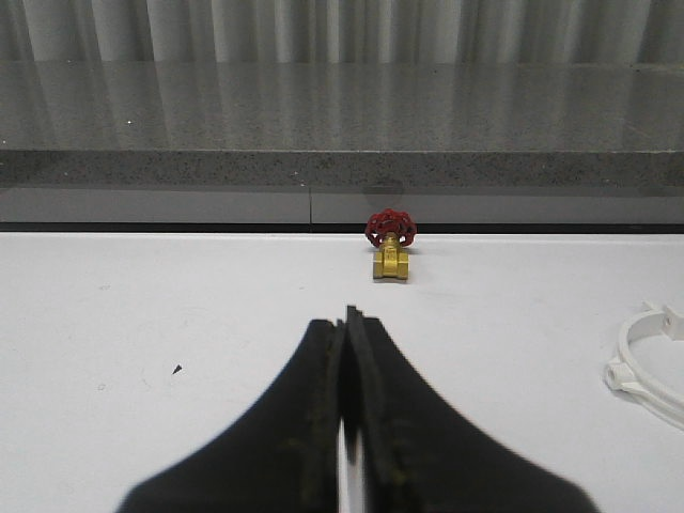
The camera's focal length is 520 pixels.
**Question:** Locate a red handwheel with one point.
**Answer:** (390, 222)

